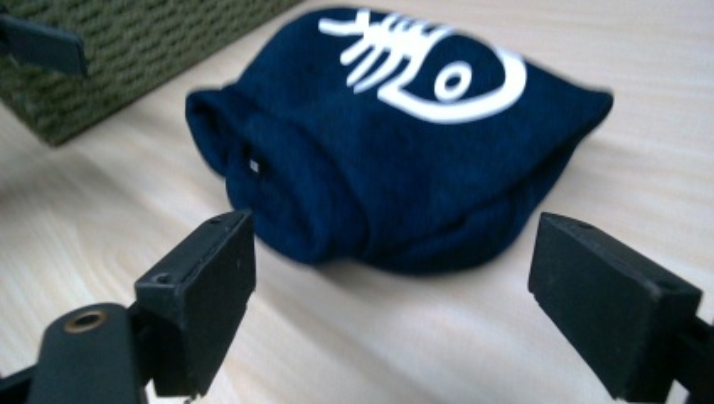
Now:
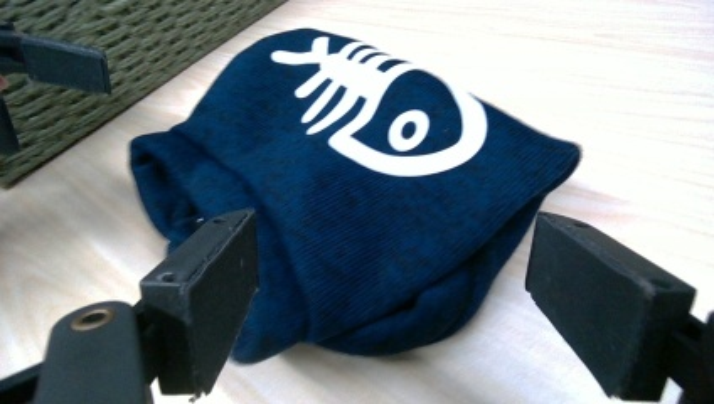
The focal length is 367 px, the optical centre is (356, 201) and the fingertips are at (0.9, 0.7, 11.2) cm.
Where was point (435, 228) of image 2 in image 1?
[480, 160]
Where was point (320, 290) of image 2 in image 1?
[379, 208]
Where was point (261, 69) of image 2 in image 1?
[309, 36]
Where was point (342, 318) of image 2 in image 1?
[398, 232]
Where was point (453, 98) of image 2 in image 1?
[495, 55]
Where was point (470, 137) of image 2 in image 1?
[512, 85]
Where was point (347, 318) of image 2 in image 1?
[402, 232]
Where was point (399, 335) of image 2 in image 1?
[449, 251]
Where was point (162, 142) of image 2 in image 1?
[216, 97]
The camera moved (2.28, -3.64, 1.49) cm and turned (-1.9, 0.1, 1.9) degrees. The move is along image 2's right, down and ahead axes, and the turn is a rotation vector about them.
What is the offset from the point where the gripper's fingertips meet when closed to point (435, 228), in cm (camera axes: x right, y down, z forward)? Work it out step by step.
Match in image 1: (480, 160)
Lens distortion: small
Corrected for the turn = (480, 160) rotated by (1.9, -0.1, -1.9) degrees = (478, 144)
Shift in y = 144 − 228 = -84 px
Pixels from centre = 144 − 201 = -57 px
Depth = (focal length × move down − pixels from centre × move ahead) / shift = (367 × (-3.64) − (-57) × 1.49) / (-84) = (-1335.88 − (-84.93)) / (-84) = -1250.95 / (-84) = 14.9 cm
Right of the camera = (x − centre x) × depth / focal length = (435 − 356) × 14.9 / 367 = 3.2 cm
Down from the camera = (y − centre y) × depth / focal length = (228 − 201) × 14.9 / 367 = 1.1 cm
From the fingertips = (right, down, depth) − fingertips = (3.2, 1.1, 14.9) − (0.9, 0.7, 11.2) = (2.3, 0.4, 3.7) cm
Would closing now pinch that exact spot? no
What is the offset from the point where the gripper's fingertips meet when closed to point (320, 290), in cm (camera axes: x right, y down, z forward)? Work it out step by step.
Match in image 1: (379, 208)
Lens distortion: small
Corrected for the turn = (379, 208) rotated by (1.9, -0.1, -1.9) degrees = (378, 195)
Shift in y = 195 − 290 = -95 px
Pixels from centre = 195 − 201 = -6 px
Depth = (focal length × move down − pixels from centre × move ahead) / shift = (367 × (-3.64) − (-6) × 1.49) / (-95) = (-1335.88 − (-8.94)) / (-95) = -1326.94 / (-95) = 14.0 cm
Right of the camera = (x − centre x) × depth / focal length = (320 − 356) × 14.0 / 367 = -1.4 cm
Down from the camera = (y − centre y) × depth / focal length = (290 − 201) × 14.0 / 367 = 3.4 cm
From the fingertips = (right, down, depth) − fingertips = (-1.4, 3.4, 14.0) − (0.9, 0.7, 11.2) = (-2.3, 2.7, 2.8) cm
Would closing now pinch that exact spot? no
